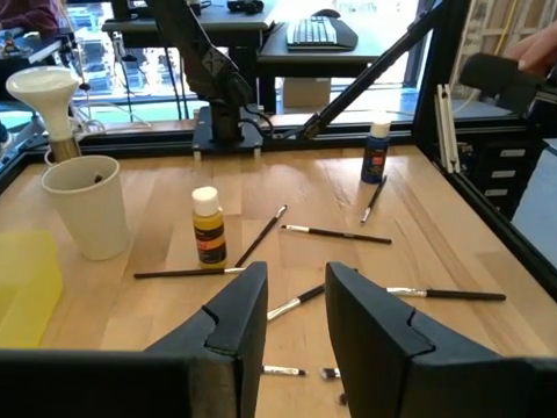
Which of the spot at pixel (382,145) and the spot at pixel (403,142) is at the greater distance from the camera?

The spot at pixel (403,142)

Which of the spot at pixel (88,19) and the spot at pixel (465,122) is at the greater distance from the camera?

The spot at pixel (88,19)

Which of the spot at pixel (409,211) and the spot at pixel (40,334) is at the greater distance from the camera?

The spot at pixel (409,211)

how far is the spot at pixel (409,211) from the spot at pixel (88,19) in real life
Use m.

Approximately 3.461 metres

